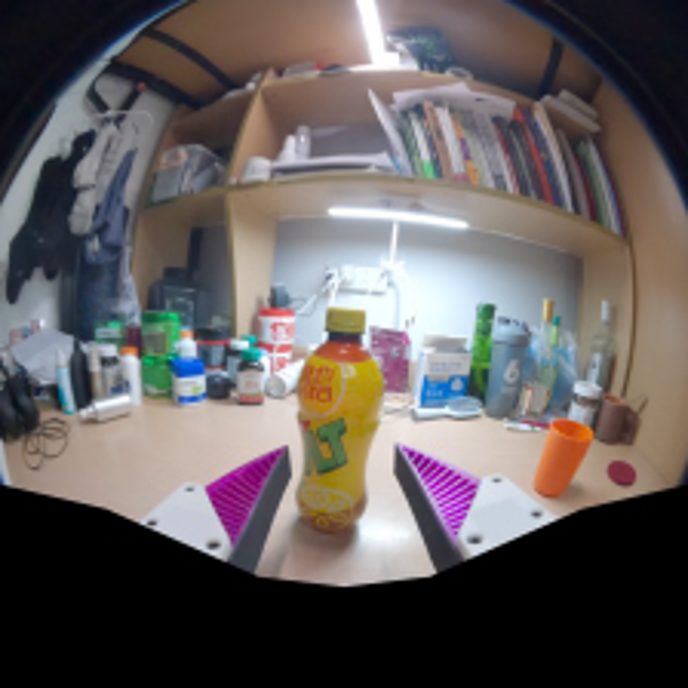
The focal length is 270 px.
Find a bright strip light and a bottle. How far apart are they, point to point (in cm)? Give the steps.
Bright strip light: pixel (363, 213), depth ≈ 52.2 cm
Bottle: pixel (339, 382), depth ≈ 17.9 cm
Difference in the image plane ≈ 30.3 cm
Depth difference = 52.2 - 17.9 = 34.3 cm
Straight-line distance = sqrt(difference in the image plane^2 + depth difference^2) = sqrt(30.3^2 + 34.3^2) = 45.8 cm
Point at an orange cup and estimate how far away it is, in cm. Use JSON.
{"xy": [551, 477], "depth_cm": 22.9}
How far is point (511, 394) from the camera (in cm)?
49.8
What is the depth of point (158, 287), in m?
0.566
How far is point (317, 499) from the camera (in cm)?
19.9
